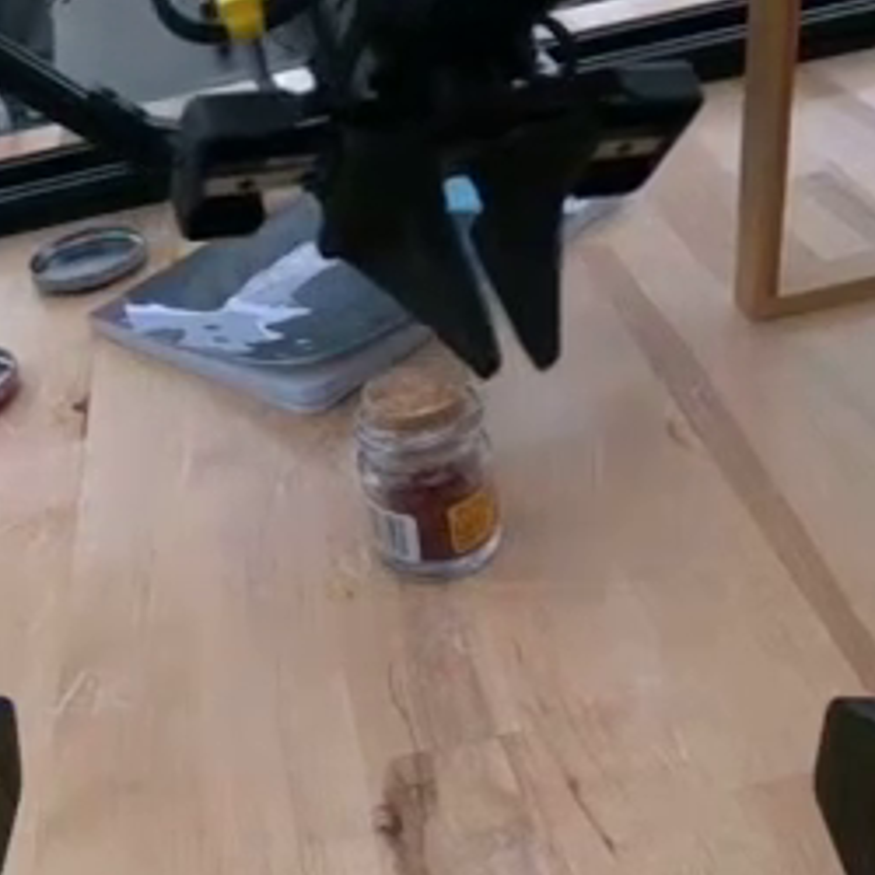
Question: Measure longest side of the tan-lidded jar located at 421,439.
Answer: 6.5 cm end to end.

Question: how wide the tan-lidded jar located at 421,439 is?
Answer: Best guess: 3.7 cm.

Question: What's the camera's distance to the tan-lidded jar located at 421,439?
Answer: Maybe 32.9 cm.

